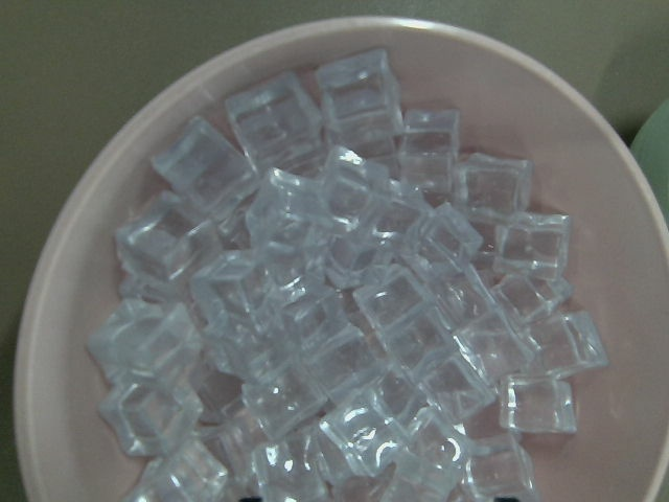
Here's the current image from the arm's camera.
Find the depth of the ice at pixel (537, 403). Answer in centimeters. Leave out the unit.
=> 19.6
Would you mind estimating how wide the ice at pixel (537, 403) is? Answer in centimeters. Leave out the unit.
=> 2.8
